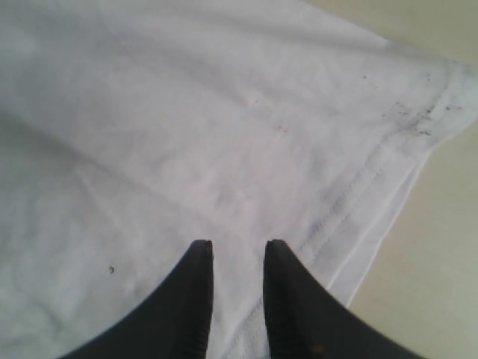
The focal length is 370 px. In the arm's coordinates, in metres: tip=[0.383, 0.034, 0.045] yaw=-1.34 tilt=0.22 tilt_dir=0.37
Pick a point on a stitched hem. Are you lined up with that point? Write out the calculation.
Stitched hem: pixel (351, 203)
Spot straight below the gripper: (238, 212)
Error right in the picture: about 0.055 m
Error up in the picture: about 0.007 m
Picture right, in the arm's axes = (cos(yaw), sin(yaw)) = (cos(-1.34), sin(-1.34)) = (0.229, -0.973)
Picture up, in the arm's axes = (-sin(yaw), cos(yaw)) = (0.973, 0.229)
Move = error right * picture right + error up * picture up = 0.055 * (0.229, -0.973) + 0.007 * (0.973, 0.229) = (0.019, -0.052) m
New position = tip + move = (0.383, 0.034) + (0.019, -0.052) = (0.402, -0.018) m
Length of the move = sqrt(0.019^2 + (-0.052)^2) = 0.055 m
Lined up (within 0.02 m)? 0.055 >= 0.02, so no
